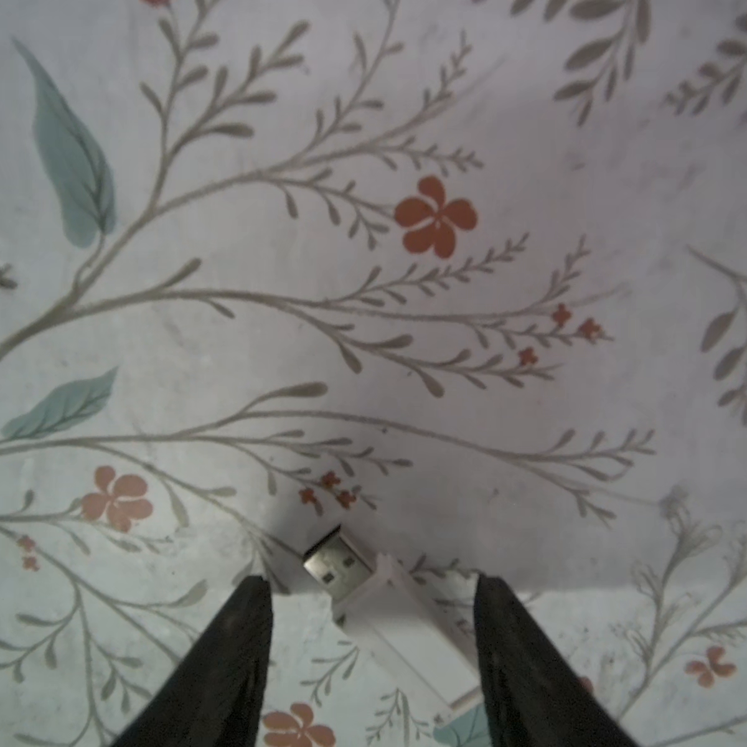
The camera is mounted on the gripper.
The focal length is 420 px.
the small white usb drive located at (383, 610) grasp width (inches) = 0.7
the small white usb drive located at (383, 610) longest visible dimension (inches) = 2.1
